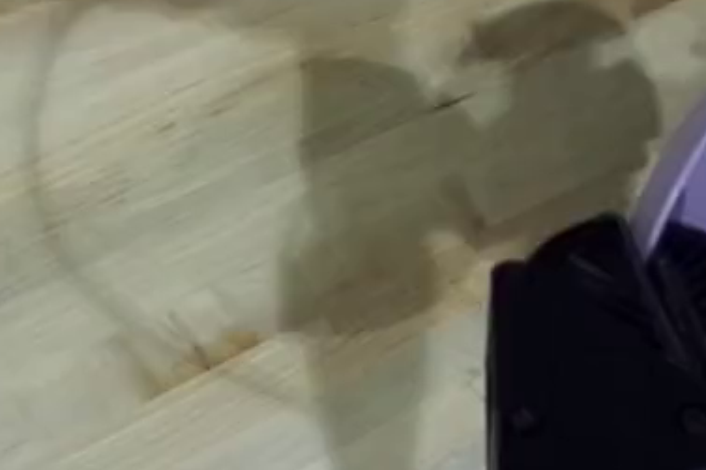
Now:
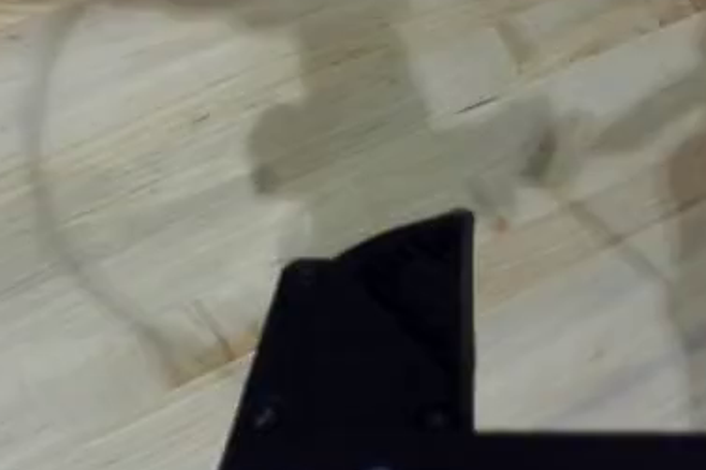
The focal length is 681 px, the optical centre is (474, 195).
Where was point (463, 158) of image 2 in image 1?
[437, 157]
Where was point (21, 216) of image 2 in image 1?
out of view
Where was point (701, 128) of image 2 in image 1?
[679, 118]
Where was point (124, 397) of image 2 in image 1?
[100, 410]
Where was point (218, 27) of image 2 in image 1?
[181, 33]
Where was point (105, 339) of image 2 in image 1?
[79, 352]
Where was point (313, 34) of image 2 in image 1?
[279, 37]
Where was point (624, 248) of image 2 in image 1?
hidden
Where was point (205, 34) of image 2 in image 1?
[167, 41]
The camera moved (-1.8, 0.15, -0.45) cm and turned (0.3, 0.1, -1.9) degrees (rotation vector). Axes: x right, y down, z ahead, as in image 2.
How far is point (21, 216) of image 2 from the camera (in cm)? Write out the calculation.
Match in image 1: out of view, so can't triangulate
Depth by eye ~ 38.8 cm
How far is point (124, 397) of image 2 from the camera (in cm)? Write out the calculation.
Match in image 1: (100, 410)
Lens distortion: small
Without the rotation = (100, 410) rotated by (-0.3, -0.1, 1.9) degrees = (91, 402)
Disparity in x = 91 - 124 = -33 px
Pixels from centre = 91 - 474 = -383 px
Depth = (focal length * move right - pixels from centre * move ahead) / disparity = (681 * (-1.8) - (-383) * (-0.45)) / (-33) = (-1225.8 - 172.35) / (-33) = -1398.15 / (-33) = 42.4 cm
